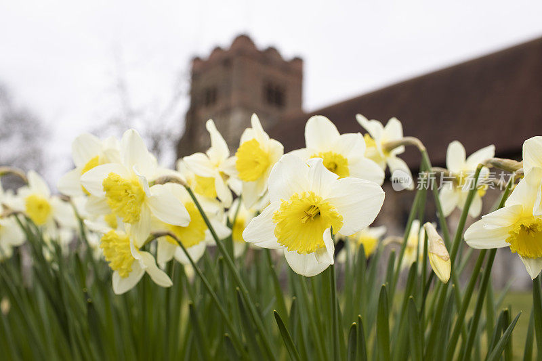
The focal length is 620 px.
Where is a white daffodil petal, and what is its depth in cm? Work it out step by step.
Pixel: (356, 203)
Edge pixels: (350, 234), (360, 179)
Size in pixels = √((360 − 350)² + (234 − 179)²) = 56 px
True size ≈ 3.7 cm
Distance from the camera = focal length × true size ÷ size in pixels = 620 × 3.7 ÷ 56 = 41.0 cm
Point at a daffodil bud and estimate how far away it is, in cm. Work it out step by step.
Pixel: (438, 254)
Edge pixels: (428, 222), (446, 282)
Size in pixels = √((446 − 428)² + (282 − 222)²) = 63 px
True size ≈ 4.4 cm
Distance from the camera = focal length × true size ÷ size in pixels = 620 × 4.4 ÷ 63 = 43.3 cm
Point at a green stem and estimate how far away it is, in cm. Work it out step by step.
Pixel: (236, 277)
Edge pixels: (186, 186), (274, 358)
Size in pixels = √((274 − 186)² + (358 − 186)²) = 193 px
True size ≈ 15.2 cm
Distance from the camera = focal length × true size ÷ size in pixels = 620 × 15.2 ÷ 193 = 48.8 cm
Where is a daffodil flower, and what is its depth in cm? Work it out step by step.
Pixel: (311, 213)
Edge pixels: (246, 241), (377, 184)
Size in pixels = √((377 − 246)² + (241 − 184)²) = 143 px
True size ≈ 9.4 cm
Distance from the camera = focal length × true size ÷ size in pixels = 620 × 9.4 ÷ 143 = 40.8 cm
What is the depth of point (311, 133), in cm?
50.9
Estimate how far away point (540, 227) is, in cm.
41.4
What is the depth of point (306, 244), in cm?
41.0
